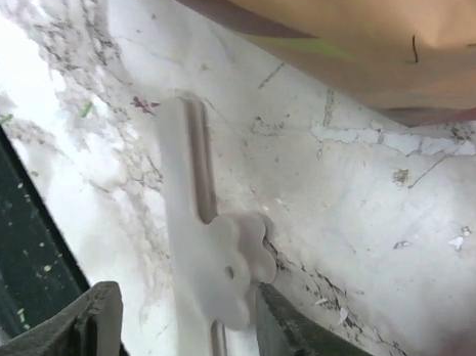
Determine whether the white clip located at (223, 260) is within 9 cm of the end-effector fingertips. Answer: Yes
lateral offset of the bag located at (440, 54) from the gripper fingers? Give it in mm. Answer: 50 to the right
